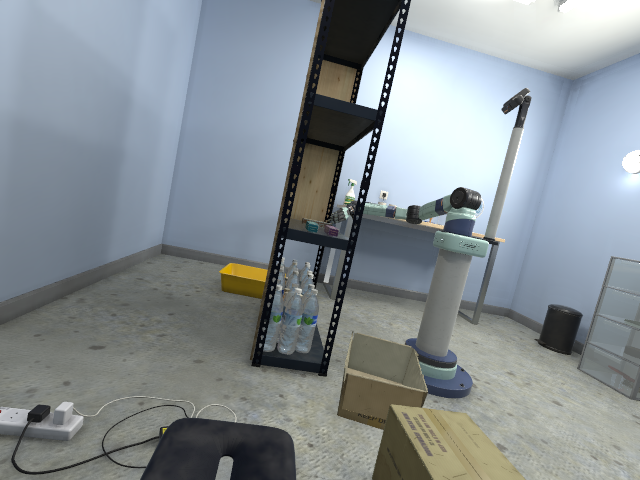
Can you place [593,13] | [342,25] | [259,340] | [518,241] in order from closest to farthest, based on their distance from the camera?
[259,340] → [342,25] → [593,13] → [518,241]

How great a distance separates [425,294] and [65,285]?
3.19 meters

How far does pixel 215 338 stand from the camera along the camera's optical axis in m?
1.71

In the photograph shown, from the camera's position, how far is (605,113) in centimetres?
311.4

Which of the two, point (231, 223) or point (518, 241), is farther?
point (518, 241)

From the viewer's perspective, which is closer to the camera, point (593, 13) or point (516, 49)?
point (593, 13)

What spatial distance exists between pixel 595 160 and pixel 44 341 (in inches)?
169.68

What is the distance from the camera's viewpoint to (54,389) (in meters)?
1.10

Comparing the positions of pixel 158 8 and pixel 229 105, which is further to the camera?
pixel 229 105

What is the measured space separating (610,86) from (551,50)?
651mm

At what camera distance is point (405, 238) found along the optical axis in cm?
356.6

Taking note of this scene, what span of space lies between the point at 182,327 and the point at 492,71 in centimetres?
379.3

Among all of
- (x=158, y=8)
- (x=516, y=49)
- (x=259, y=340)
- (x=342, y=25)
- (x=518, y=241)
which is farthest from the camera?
(x=518, y=241)

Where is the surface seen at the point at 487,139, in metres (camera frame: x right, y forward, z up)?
(1.803, 3.537, 1.082)

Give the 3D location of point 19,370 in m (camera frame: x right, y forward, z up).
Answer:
(-1.055, 1.154, -0.458)

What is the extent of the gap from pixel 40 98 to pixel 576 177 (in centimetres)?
420.2

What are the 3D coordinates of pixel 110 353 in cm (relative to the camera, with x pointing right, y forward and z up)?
(-87.7, 137.5, -47.5)

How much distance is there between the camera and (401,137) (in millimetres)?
3428

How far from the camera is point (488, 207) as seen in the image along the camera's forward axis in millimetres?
3633

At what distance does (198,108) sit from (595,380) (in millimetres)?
3935

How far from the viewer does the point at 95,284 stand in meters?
2.10

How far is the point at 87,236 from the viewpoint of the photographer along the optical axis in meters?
1.96

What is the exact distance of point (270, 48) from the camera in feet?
10.42
